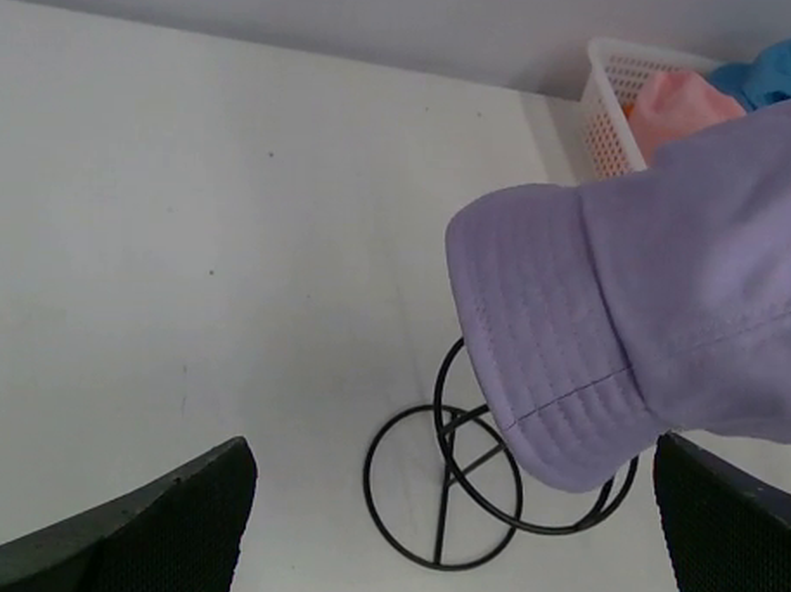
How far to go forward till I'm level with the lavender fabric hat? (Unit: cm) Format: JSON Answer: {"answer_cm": 7.6}
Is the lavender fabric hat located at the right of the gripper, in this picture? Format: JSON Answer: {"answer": true}
